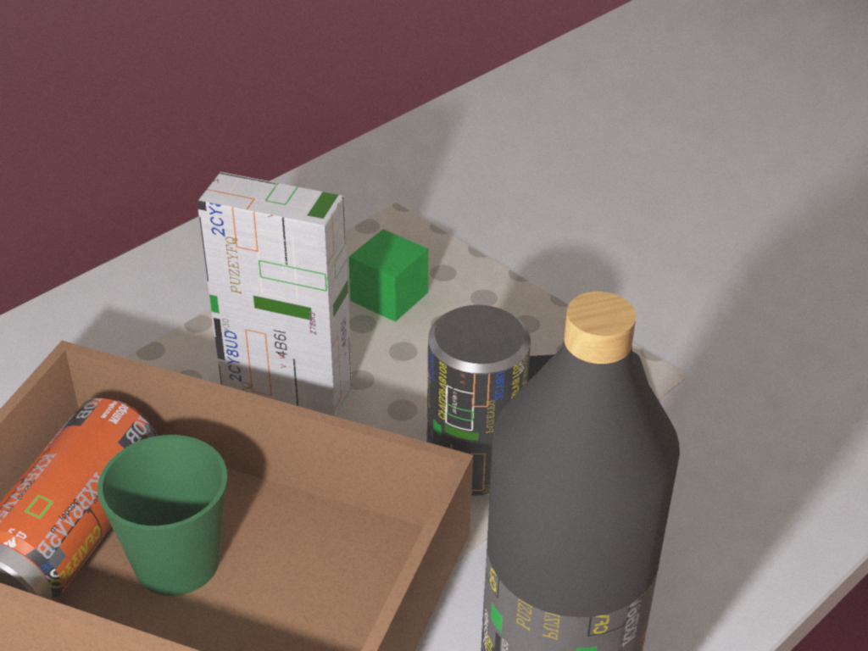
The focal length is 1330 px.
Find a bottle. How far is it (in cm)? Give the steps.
Position in the image: (579, 494)
Edge pixels: (491, 468), (675, 478)
Apparent span = √((675 − 491)² + (478 − 468)²) = 184 px
Physical span ≈ 8.5 cm
Distance from the camera = focal length × physical span / apparent span = 1330 × 8.5 / 184 = 61.4 cm
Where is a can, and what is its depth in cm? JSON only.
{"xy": [474, 381], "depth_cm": 83.2}
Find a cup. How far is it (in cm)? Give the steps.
Position in the image: (163, 497)
Edge pixels: (141, 440), (209, 579)
Apparent span = √((209 − 141)² + (579 − 440)²) = 155 px
Physical span ≈ 9.8 cm
Distance from the camera = focal length × physical span / apparent span = 1330 × 9.8 / 155 = 84.1 cm
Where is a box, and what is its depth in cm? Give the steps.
Position in the image: (278, 290)
Edge pixels: (210, 297), (348, 291)
Apparent span = √((348 − 210)² + (297 − 291)²) = 138 px
Physical span ≈ 9.6 cm
Distance from the camera = focal length × physical span / apparent span = 1330 × 9.6 / 138 = 92.5 cm
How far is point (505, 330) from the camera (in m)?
0.85
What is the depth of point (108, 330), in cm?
103.6
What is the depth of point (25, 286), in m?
2.38
